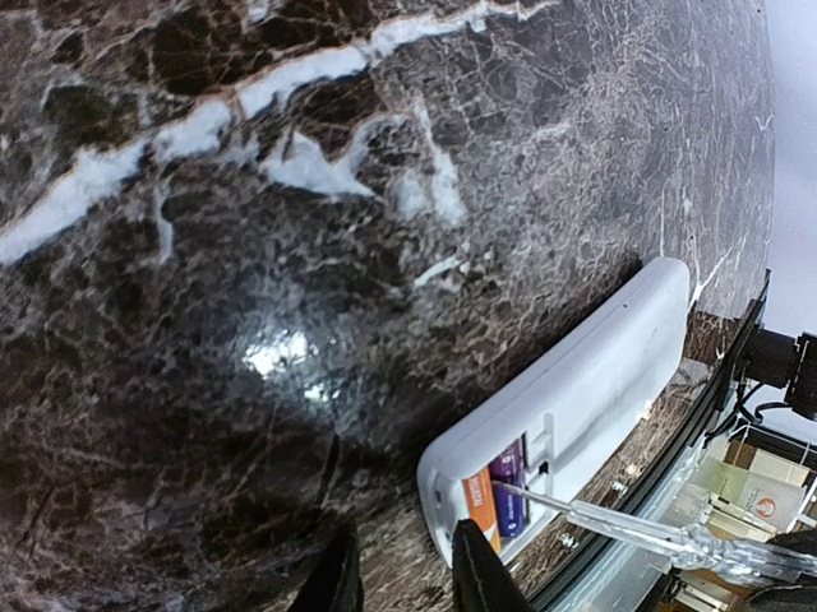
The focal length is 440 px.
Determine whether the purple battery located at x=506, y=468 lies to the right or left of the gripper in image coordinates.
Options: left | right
right
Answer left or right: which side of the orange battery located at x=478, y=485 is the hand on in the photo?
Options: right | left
left
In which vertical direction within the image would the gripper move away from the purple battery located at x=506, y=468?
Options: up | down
down
